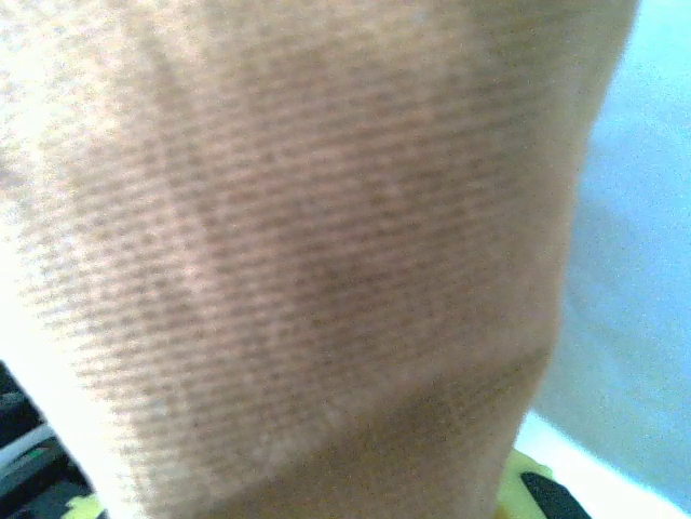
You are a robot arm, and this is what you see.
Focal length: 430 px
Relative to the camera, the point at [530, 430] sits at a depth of 0.099 m.
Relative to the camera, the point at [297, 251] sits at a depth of 0.047 m.
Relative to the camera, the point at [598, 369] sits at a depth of 0.084 m.
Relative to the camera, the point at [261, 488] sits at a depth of 0.052 m.
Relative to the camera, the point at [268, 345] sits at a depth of 0.049 m.
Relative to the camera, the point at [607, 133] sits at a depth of 0.076 m.
